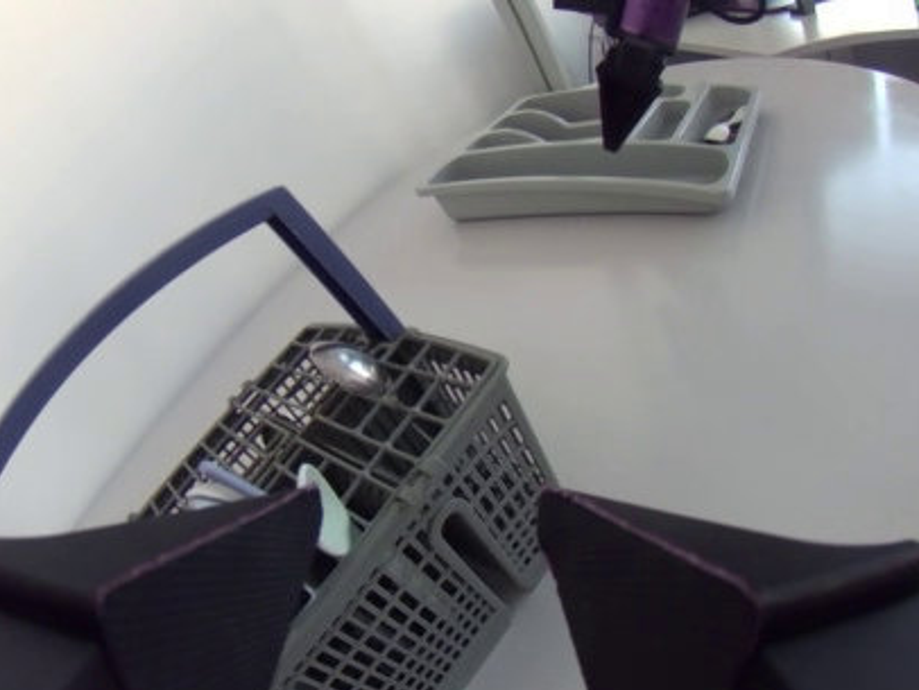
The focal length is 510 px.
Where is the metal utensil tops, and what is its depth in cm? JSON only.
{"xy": [342, 360], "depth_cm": 20.4}
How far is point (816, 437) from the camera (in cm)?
21.1
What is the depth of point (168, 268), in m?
0.162
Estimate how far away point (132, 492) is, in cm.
51.4
